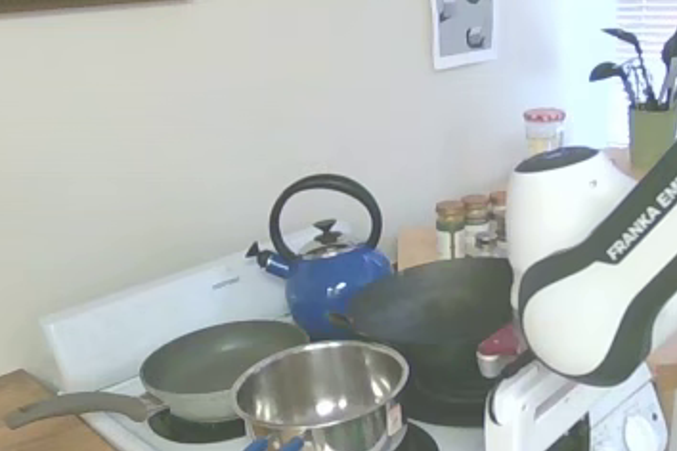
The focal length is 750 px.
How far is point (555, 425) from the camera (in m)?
0.669
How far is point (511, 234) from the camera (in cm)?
62.3
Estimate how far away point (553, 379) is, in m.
0.649
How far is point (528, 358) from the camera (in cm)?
64.0
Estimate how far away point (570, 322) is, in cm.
49.2
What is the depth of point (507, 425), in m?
0.630
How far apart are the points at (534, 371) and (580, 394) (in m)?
0.069
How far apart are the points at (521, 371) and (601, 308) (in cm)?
17.2
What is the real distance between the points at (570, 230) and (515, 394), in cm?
14.4
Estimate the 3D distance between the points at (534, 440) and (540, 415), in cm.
2.2
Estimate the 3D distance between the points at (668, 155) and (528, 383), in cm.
26.1
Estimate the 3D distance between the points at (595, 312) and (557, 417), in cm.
21.3
